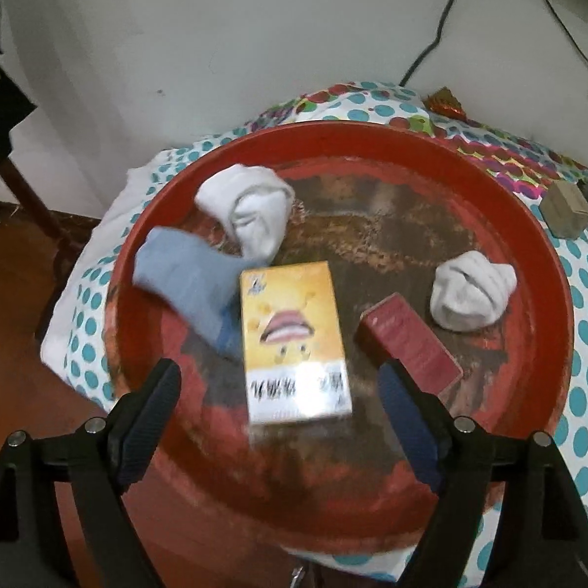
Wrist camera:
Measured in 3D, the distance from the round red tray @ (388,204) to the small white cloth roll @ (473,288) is 11 cm.
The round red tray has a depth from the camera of 25 cm.
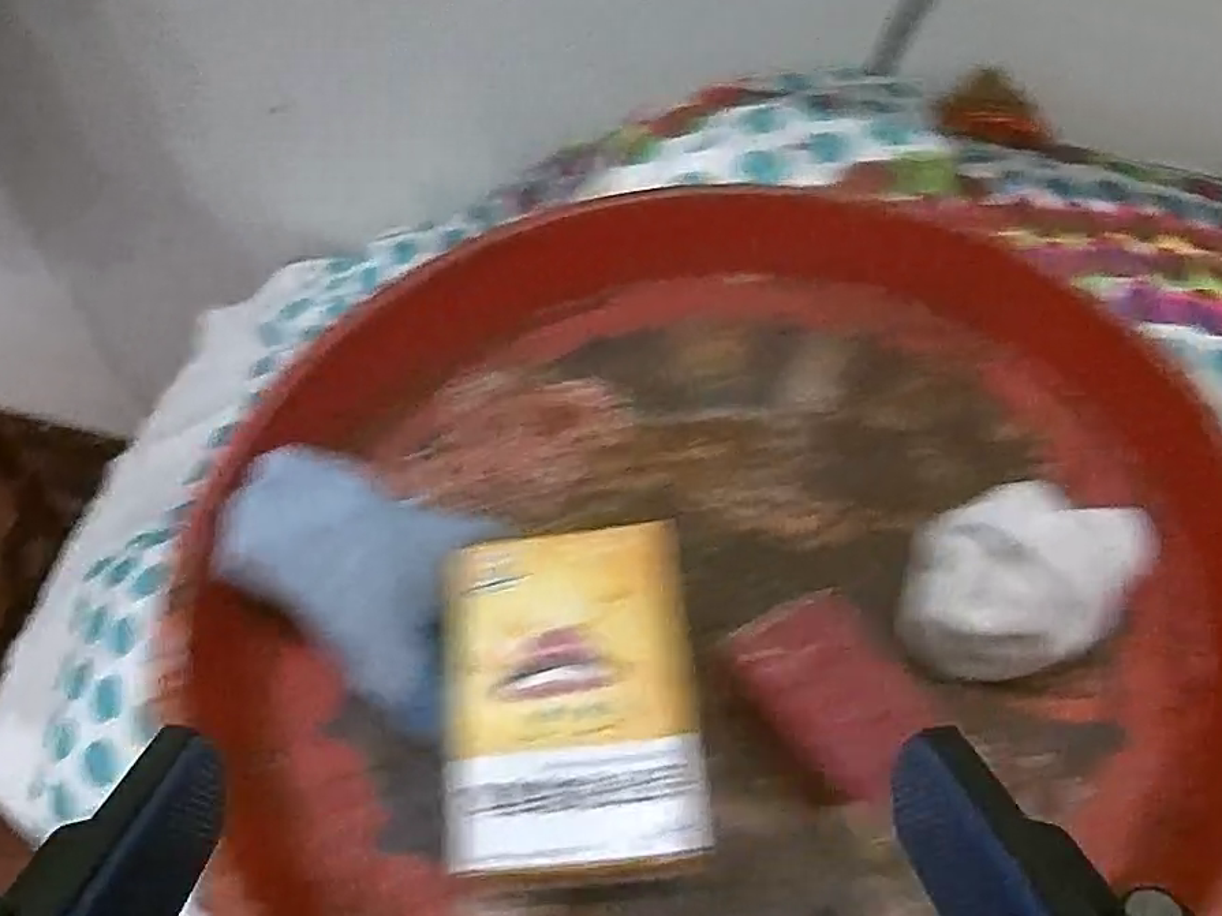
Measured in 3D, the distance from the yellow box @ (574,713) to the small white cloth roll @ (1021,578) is 12 cm.
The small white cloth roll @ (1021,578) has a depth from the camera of 19 cm.
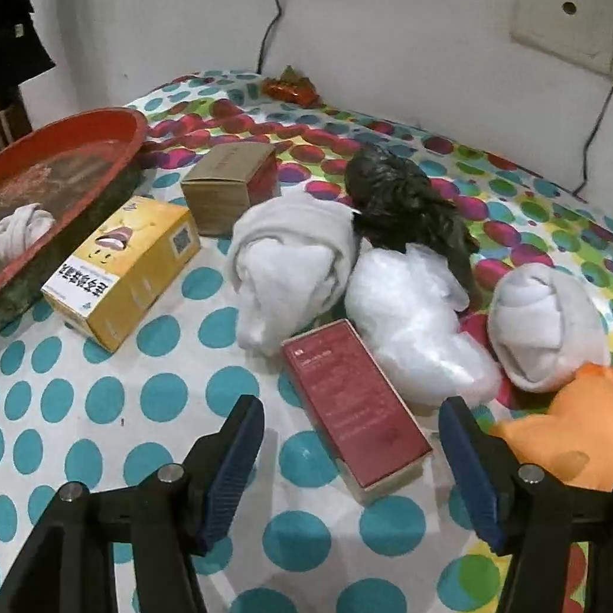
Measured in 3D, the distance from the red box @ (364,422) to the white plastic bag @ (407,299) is 5 cm.
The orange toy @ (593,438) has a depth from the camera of 10 cm.
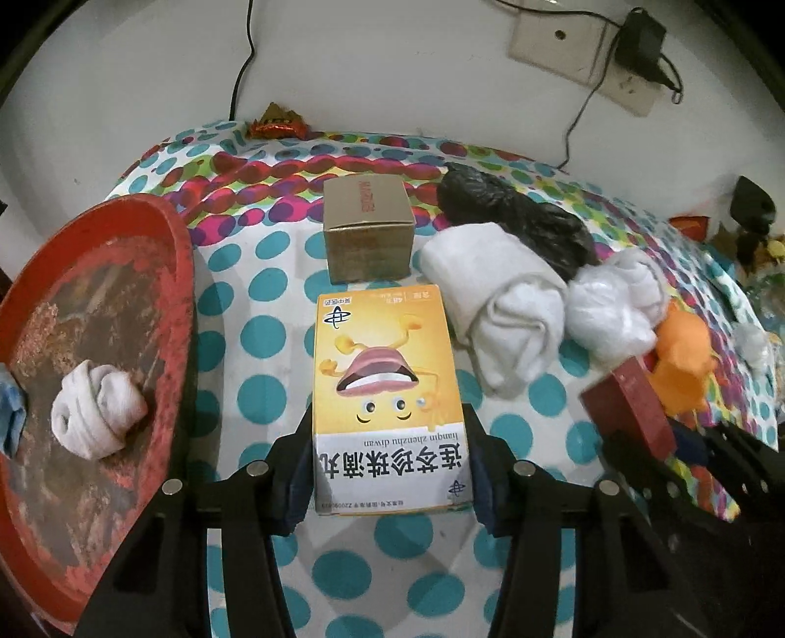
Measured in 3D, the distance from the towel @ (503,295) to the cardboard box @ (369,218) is 7 cm.
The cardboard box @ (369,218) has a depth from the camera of 13 cm.
